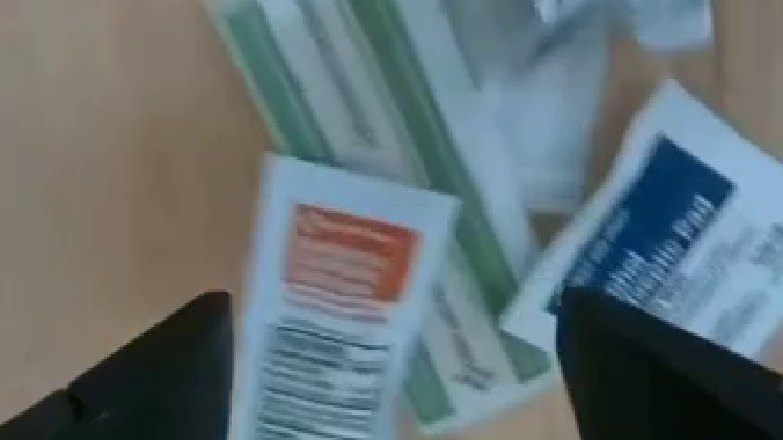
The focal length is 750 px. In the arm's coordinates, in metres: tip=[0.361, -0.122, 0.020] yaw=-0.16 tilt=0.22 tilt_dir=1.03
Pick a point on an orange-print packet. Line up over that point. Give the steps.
Orange-print packet: pixel (348, 255)
Going straight down, the gripper lands at: (367, 270)
Offset right in the picture ≈ -0.003 m
Offset up in the picture ≈ 0.002 m
Picture right, in the arm's axes = (cos(yaw), sin(yaw)) = (cos(-0.16), sin(-0.16)) = (0.987, -0.159)
Picture up, in the arm's axes = (-sin(yaw), cos(yaw)) = (0.159, 0.987)
Move = offset right · picture right + offset up · picture up = -0.003 · (0.987, -0.159) + 0.002 · (0.159, 0.987) = (-0.003, 0.002) m
Goal = tip + move = (0.361, -0.122) + (-0.003, 0.002) = (0.358, -0.120) m
Distance to move = √((-0.003)² + 0.002²) = 0.004 m
Lined up before the move (within 0.02 m)? 0.004 < 0.02, so yes
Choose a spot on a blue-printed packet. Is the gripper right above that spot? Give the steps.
Blue-printed packet: pixel (703, 235)
Going straight down, the gripper lands at: (367, 270)
Offset right in the picture ≈ 0.060 m
Offset up in the picture ≈ 0.006 m
Picture right, in the arm's axes = (cos(yaw), sin(yaw)) = (cos(-0.16), sin(-0.16)) = (0.987, -0.159)
Picture up, in the arm's axes = (-sin(yaw), cos(yaw)) = (0.159, 0.987)
Move = offset right · picture right + offset up · picture up = 0.060 · (0.987, -0.159) + 0.006 · (0.159, 0.987) = (0.060, -0.004) m
Goal = tip + move = (0.361, -0.122) + (0.060, -0.004) = (0.421, -0.126) m
Distance to move = √(0.060² + (-0.004)²) = 0.060 m
Lined up (within 0.02 m)? 0.060 ≥ 0.02, so no
